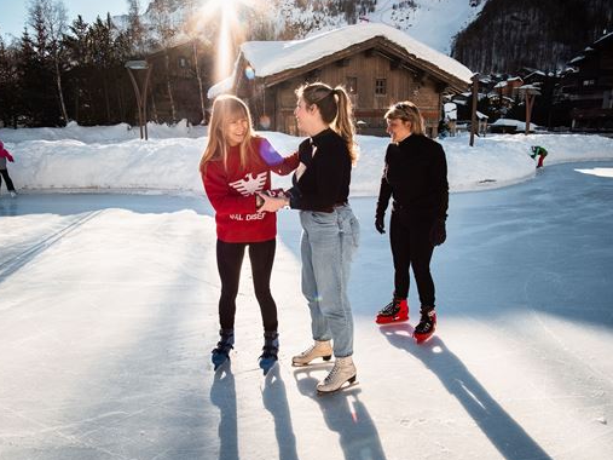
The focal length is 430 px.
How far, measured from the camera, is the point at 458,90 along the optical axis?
17.7 meters

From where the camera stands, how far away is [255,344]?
10.2 feet

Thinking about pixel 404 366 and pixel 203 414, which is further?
pixel 404 366

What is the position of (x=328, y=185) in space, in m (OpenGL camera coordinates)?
(0.11, 0.23, -2.20)

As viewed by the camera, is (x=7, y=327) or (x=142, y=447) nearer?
(x=142, y=447)

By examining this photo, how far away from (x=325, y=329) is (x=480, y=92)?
5379 cm

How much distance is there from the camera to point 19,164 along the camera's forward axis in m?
10.0

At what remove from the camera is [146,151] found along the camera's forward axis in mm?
10439

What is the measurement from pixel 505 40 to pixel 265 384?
233 ft

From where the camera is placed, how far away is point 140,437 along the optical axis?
2.11 meters

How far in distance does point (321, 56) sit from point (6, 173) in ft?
33.2

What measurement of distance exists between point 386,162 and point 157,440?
243 centimetres

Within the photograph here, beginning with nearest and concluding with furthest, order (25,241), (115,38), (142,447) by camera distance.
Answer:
(142,447), (25,241), (115,38)

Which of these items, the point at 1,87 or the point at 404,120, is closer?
the point at 404,120

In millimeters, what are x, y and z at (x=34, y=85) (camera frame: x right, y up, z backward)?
(-19230, 10214, -29575)

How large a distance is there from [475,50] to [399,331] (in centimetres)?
7110

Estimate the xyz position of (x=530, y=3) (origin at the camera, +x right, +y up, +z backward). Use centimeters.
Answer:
(3219, 3269, -6291)

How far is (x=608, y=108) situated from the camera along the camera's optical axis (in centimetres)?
3538

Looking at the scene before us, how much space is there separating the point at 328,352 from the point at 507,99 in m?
48.7

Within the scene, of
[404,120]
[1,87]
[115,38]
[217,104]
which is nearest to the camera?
[217,104]

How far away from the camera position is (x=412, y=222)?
3201 millimetres

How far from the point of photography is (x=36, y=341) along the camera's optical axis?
10.1 feet

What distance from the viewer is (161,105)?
3547 cm
